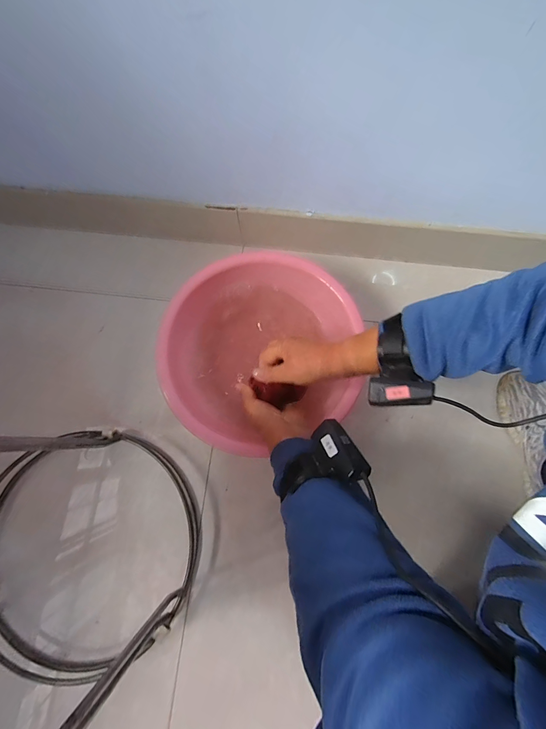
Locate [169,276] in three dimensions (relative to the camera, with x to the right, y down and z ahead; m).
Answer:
(-0.208, -0.177, 0.670)

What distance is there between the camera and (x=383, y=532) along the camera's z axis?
31.1cm

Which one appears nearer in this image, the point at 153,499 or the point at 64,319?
the point at 153,499

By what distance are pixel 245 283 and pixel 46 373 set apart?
40.4cm

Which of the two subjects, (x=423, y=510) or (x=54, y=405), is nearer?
(x=423, y=510)

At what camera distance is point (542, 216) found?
51.5 cm

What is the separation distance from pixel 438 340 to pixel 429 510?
1.085ft

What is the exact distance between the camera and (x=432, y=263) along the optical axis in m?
0.666

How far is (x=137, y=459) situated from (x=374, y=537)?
42.2 cm

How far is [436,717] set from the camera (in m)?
0.159

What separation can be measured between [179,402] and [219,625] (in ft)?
1.156

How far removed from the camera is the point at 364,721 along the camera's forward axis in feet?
0.594

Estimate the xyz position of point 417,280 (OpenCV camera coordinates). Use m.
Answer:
(0.287, -0.168, 0.665)

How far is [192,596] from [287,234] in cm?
65.9

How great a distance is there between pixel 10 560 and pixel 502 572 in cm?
70.9

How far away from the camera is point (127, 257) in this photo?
66.9 cm

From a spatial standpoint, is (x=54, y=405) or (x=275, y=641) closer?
(x=275, y=641)

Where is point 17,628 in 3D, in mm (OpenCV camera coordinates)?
(-403, 417, 528)

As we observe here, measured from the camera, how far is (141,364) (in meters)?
0.642

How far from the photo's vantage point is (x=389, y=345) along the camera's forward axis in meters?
0.379

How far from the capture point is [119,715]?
477 millimetres
